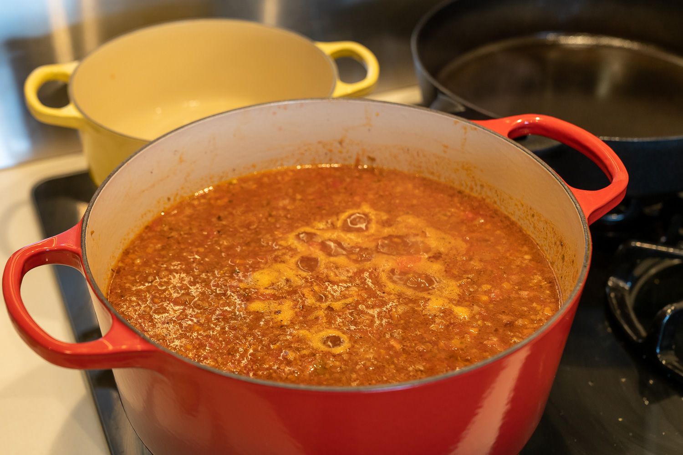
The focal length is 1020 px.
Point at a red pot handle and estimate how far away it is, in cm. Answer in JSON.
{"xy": [580, 144], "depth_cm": 63.6}
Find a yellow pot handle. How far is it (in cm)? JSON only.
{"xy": [43, 110], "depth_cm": 75.5}
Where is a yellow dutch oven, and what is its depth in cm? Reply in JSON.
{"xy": [188, 82], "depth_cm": 91.0}
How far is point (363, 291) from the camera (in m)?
0.651
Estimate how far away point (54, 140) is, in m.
0.894
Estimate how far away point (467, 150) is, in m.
0.701
